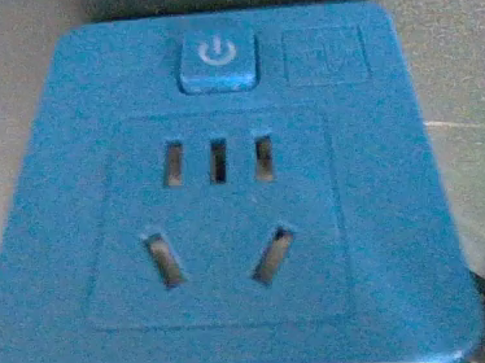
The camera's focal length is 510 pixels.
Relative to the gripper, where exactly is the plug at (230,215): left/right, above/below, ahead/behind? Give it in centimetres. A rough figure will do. That's 0 centimetres to the right, 3 centimetres up and 1 centimetre back.
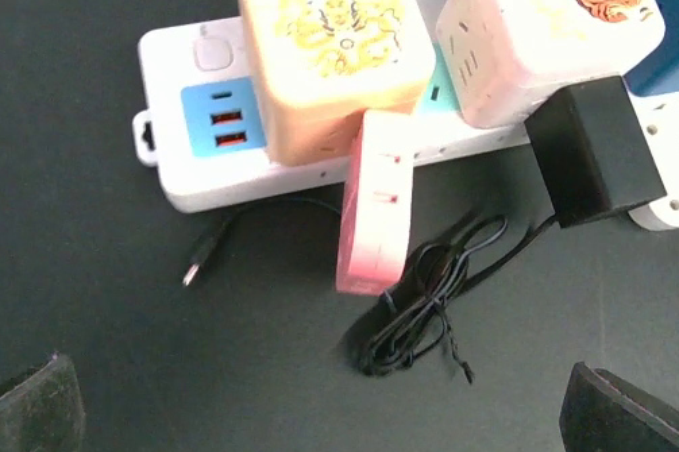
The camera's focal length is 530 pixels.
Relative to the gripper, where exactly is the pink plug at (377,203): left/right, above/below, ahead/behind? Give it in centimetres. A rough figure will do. That's 2 centimetres to the right, 0 centimetres up and 8 centimetres forward.
